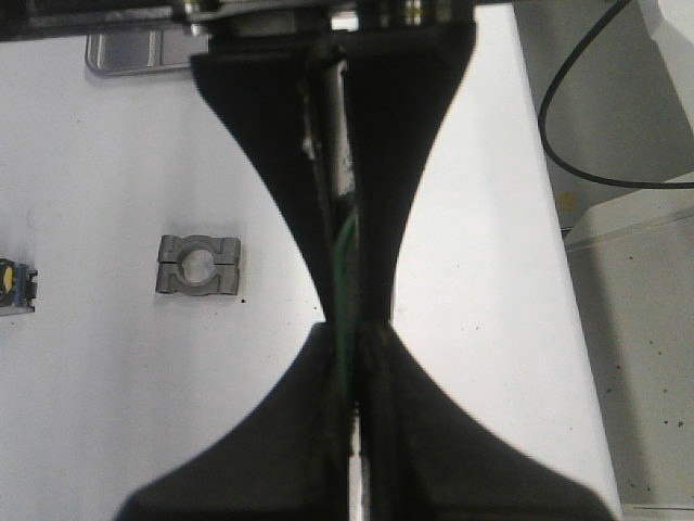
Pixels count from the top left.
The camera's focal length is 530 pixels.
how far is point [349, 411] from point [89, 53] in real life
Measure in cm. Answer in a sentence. It's about 40.2 cm.
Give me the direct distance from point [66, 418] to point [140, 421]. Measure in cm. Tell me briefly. Roughly 4.7 cm.
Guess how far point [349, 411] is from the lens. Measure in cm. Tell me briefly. Somewhere near 9.3 cm.
